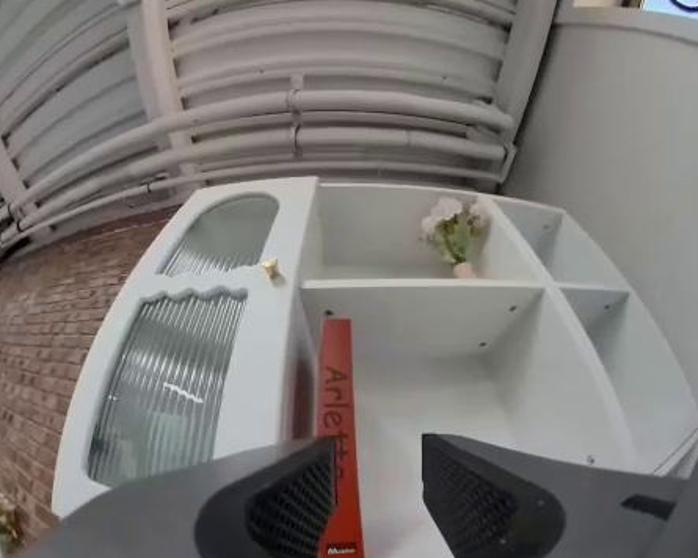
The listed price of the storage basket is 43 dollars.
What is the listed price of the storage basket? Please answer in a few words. 43 dollars
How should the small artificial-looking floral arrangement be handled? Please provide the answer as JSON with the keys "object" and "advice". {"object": "small floral arrangement", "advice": "Grasp it gently by its base and avoid squeezing the petals or leaves."}
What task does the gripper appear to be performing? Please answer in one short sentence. The gripper appears to be placing an item into, or retrieving it from, a compartment of the cabinet.
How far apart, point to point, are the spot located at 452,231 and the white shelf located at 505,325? Somewhere around 9.1 inches.
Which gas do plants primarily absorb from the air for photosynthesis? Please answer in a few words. Carbon dioxide
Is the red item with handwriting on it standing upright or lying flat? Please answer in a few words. Standing upright
